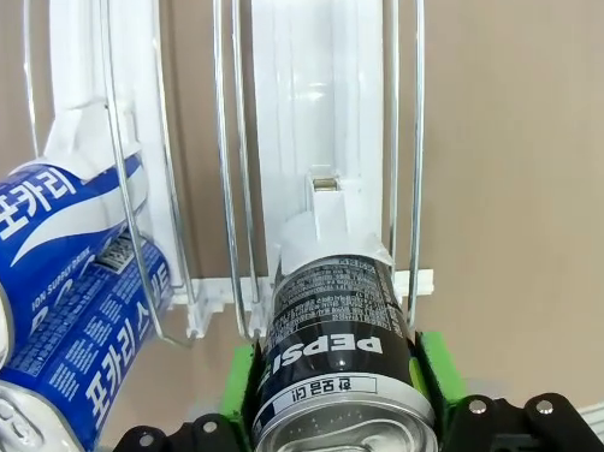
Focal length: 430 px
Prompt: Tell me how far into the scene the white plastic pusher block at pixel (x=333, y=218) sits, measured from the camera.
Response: Around 18.7 cm.

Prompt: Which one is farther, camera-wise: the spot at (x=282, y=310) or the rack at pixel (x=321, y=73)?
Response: Farther: the rack at pixel (x=321, y=73)

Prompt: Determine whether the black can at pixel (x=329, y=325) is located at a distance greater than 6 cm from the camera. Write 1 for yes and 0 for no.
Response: 1

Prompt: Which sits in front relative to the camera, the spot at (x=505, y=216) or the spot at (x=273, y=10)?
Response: The spot at (x=273, y=10) is closer.

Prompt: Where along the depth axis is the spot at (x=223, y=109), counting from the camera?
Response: Around 22.0 cm.

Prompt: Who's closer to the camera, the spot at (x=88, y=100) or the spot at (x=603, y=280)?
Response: I'd say the spot at (x=88, y=100).

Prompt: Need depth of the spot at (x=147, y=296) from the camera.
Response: I'd say 20.1 cm.

